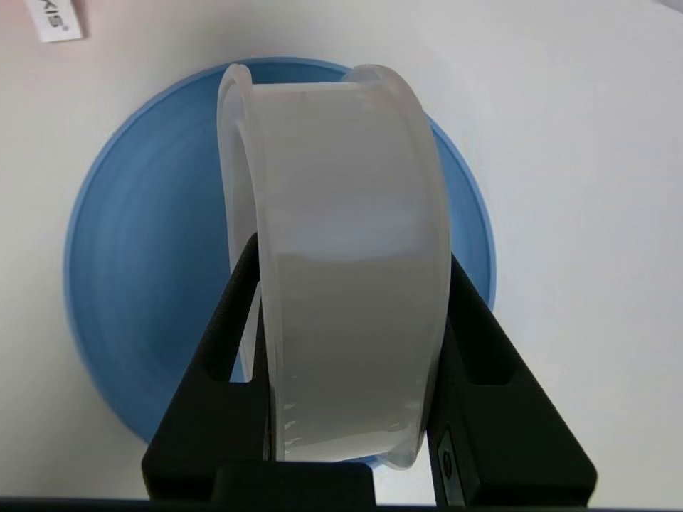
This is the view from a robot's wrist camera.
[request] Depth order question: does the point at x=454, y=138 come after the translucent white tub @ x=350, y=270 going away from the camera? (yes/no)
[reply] yes
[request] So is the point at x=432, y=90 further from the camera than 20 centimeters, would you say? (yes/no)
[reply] yes
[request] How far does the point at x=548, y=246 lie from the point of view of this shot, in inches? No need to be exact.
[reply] 11 inches
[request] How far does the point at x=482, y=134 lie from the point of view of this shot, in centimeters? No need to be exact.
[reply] 27 centimeters
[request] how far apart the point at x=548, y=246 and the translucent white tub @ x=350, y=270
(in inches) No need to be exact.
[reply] 9 inches
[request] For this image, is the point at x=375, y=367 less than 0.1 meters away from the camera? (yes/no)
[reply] yes
